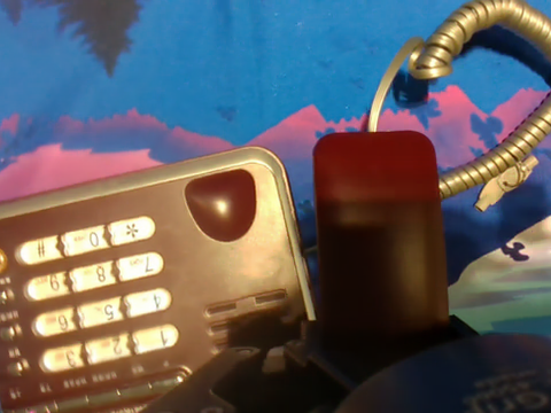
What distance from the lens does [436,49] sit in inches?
9.43

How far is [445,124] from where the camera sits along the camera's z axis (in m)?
0.28

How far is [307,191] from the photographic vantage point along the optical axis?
285mm

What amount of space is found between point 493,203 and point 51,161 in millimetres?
242

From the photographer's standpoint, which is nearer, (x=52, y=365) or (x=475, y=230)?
(x=52, y=365)

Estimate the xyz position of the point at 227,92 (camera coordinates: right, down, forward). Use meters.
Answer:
(-0.025, -0.061, 0.277)

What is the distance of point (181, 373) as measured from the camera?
0.26 m

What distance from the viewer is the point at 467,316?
29.5 centimetres

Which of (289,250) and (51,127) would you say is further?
(51,127)

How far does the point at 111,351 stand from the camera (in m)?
0.26

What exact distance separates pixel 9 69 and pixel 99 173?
0.07 metres

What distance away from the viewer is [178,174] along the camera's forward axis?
260 mm

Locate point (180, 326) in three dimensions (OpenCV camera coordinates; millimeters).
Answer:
(-47, 59, 258)

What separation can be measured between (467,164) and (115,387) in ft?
0.70

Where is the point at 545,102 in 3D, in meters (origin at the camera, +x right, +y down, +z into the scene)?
(0.141, -0.054, 0.268)

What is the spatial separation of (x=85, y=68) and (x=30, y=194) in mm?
75

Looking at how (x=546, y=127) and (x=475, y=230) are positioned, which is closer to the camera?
(x=546, y=127)

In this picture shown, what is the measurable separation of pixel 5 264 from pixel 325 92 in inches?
7.28

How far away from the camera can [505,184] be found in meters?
0.28

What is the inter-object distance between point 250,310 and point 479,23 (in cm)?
17.5

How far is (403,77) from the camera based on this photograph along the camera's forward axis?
27.4 centimetres
